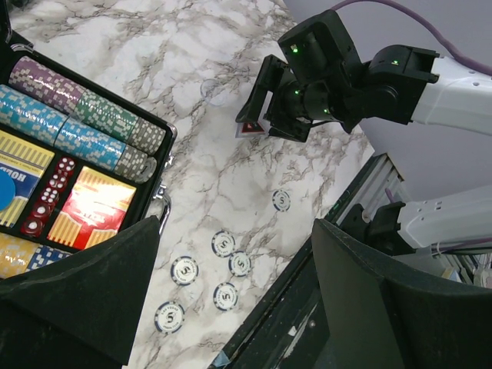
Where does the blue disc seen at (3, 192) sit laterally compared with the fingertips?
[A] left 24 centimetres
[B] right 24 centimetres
[A]
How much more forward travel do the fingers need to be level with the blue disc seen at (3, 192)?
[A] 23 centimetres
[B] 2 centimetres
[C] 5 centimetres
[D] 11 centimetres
[D]
